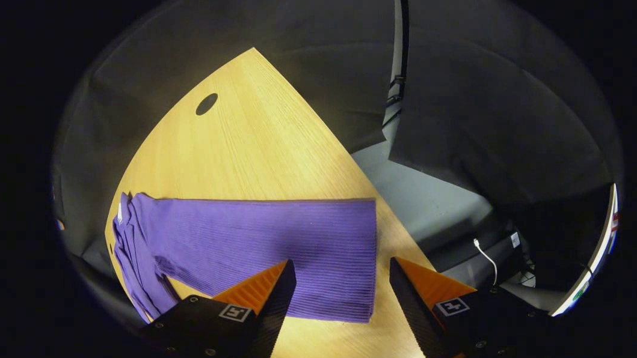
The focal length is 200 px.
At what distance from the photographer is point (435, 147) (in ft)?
2.305

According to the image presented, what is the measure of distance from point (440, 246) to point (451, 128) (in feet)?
1.781

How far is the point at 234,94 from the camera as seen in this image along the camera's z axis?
279 millimetres

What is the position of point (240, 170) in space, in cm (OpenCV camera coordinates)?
(-9.5, -1.2, 22.2)

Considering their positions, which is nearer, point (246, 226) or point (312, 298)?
point (312, 298)

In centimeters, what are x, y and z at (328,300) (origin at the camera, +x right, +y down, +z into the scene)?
(0.6, 12.4, 14.5)

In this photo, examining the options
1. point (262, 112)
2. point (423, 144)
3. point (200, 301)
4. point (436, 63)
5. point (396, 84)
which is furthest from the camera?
point (423, 144)

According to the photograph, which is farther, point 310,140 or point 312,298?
point 310,140

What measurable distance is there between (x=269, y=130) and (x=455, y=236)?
85.9 cm

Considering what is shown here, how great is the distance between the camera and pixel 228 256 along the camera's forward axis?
189mm

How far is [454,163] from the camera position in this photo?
0.671 m

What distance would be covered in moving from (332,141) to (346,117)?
569mm

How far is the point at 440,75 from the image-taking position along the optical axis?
1.341ft

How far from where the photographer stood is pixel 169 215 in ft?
0.769

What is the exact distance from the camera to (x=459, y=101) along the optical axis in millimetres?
428

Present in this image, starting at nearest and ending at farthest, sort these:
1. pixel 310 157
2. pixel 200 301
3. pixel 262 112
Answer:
pixel 200 301 < pixel 310 157 < pixel 262 112

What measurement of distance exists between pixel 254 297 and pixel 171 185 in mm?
279

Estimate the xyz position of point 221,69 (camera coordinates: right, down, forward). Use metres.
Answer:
(-0.227, -0.282, 0.335)

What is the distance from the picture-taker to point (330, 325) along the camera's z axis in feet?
0.448

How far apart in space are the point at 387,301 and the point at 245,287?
4.78 inches

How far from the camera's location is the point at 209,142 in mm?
258

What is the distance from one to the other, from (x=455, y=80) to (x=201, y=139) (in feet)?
2.054

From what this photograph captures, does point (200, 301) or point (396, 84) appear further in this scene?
point (396, 84)
